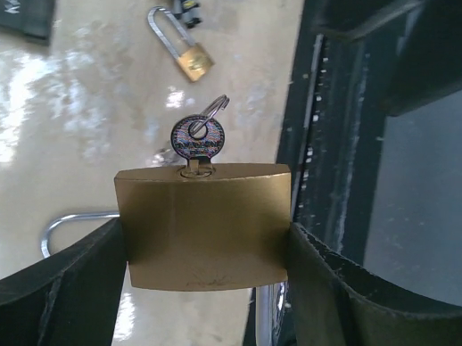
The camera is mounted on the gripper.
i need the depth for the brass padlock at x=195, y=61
0.329 meters
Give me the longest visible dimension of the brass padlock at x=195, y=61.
0.074 meters
